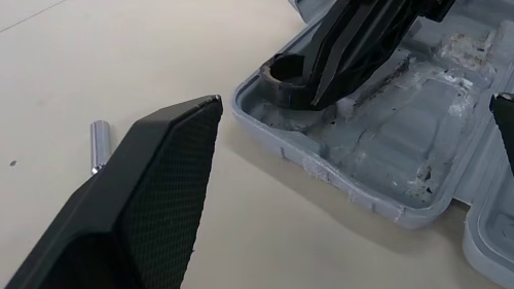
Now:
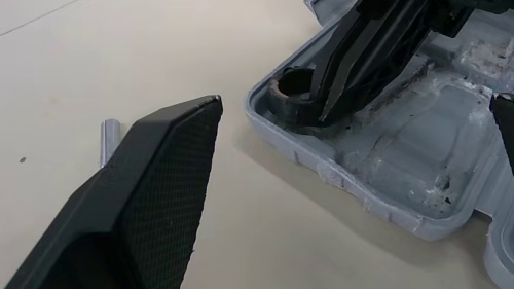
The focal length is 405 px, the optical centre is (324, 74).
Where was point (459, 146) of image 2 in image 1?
[439, 138]
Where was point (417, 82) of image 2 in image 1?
[399, 77]
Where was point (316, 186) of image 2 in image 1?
[302, 180]
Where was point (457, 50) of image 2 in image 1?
[438, 45]
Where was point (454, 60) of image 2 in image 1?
[435, 54]
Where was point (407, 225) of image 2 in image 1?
[389, 215]
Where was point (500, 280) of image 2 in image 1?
[476, 263]
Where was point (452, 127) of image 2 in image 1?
[433, 119]
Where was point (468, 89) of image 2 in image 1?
[448, 82]
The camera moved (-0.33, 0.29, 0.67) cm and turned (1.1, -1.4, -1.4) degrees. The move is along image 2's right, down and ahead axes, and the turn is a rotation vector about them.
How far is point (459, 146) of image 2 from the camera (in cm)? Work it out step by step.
Match in image 1: (439, 138)
Lens distortion: small
Corrected for the turn = (439, 138) rotated by (-1.1, 1.4, 1.4) degrees = (448, 149)
Disparity in x = 448 - 459 = -11 px
Pixels from centre = 448 - 324 = 124 px
Depth = (focal length * move right - pixels from centre * move ahead) / disparity = (405 * (-0.33) - 124 * 0.67) / (-11) = (-133.65 - 83.08) / (-11) = -216.73 / (-11) = 19.7 cm
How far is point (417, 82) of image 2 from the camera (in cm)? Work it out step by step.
Match in image 1: (399, 77)
Lens distortion: small
Corrected for the turn = (399, 77) rotated by (-1.1, 1.4, 1.4) degrees = (409, 87)
Disparity in x = 409 - 417 = -8 px, too small to triangulate
Depth by eye ~ 23.4 cm
